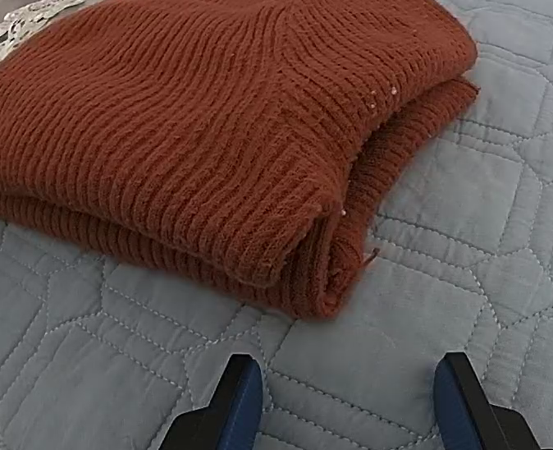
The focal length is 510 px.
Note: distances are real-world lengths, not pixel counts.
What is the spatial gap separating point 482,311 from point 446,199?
0.139ft

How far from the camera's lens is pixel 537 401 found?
108 mm

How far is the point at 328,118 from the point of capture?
0.131m

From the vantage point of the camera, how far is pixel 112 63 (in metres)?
0.169

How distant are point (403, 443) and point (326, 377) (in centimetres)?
2.6

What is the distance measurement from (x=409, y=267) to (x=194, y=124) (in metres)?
0.072

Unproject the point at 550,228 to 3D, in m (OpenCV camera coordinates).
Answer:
(0.086, 0.001, 0.142)

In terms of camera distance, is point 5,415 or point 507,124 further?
point 507,124

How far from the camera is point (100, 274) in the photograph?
0.157 meters

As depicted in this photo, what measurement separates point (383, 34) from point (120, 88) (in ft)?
0.292

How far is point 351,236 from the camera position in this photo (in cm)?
13.6

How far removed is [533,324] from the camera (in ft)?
0.402

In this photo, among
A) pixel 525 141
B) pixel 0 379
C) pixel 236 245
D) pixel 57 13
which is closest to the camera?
pixel 236 245

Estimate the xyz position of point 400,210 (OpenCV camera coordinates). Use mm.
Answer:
(39, -5, 156)

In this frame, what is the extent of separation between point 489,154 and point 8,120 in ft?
0.552

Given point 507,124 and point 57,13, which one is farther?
point 57,13

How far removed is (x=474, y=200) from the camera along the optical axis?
154mm

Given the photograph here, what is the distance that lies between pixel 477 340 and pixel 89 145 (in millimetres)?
120

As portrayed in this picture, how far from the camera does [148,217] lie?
0.129 m

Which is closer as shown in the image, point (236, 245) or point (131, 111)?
point (236, 245)

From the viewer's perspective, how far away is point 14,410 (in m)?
0.129

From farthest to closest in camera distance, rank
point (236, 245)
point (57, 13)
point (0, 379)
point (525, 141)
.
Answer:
point (57, 13)
point (525, 141)
point (0, 379)
point (236, 245)

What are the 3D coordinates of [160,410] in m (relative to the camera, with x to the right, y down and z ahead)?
(-0.031, 0.048, 0.124)
